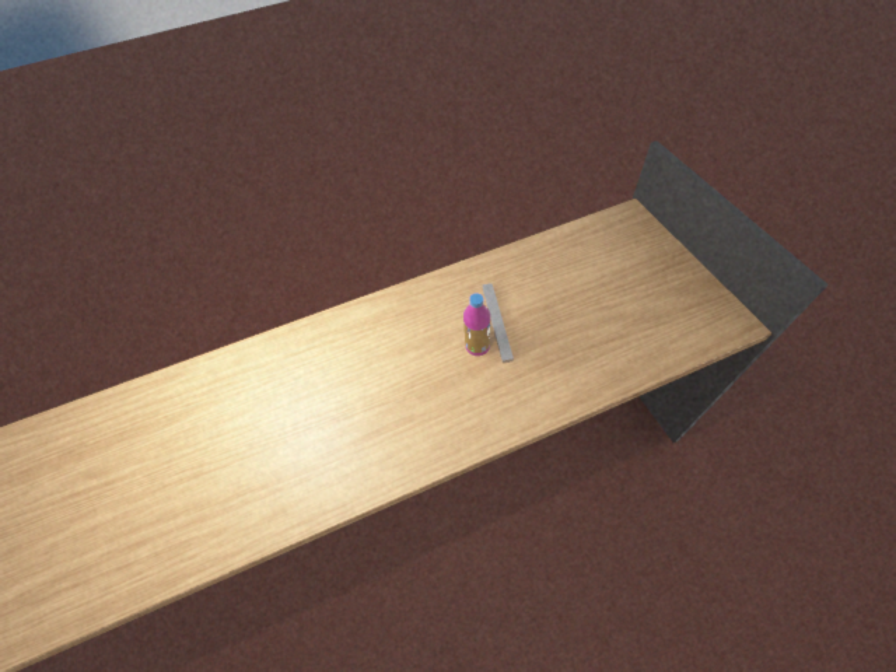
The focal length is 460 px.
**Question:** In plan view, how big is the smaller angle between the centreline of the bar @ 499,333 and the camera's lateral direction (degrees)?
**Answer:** 81

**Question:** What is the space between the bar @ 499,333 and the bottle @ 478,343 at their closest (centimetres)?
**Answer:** 1.8

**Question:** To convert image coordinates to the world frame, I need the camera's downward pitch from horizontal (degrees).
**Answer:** 56

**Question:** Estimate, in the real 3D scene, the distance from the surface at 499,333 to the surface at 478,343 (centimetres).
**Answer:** 8.8

